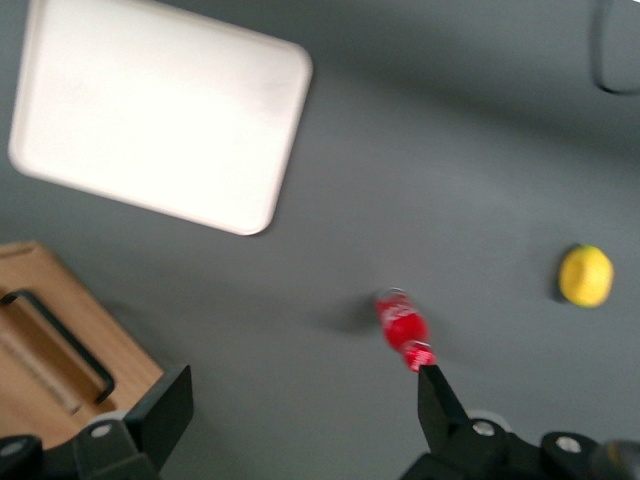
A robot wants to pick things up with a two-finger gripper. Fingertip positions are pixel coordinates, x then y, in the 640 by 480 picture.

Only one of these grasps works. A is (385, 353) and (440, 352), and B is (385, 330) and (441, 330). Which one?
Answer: A

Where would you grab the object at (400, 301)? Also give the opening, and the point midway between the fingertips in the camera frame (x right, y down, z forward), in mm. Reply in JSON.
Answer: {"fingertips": [[389, 359], [435, 332]], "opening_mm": 58, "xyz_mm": [96, 116, 423]}

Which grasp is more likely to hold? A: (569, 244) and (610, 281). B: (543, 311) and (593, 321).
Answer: A

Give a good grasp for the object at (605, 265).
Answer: [[561, 252], [614, 264]]

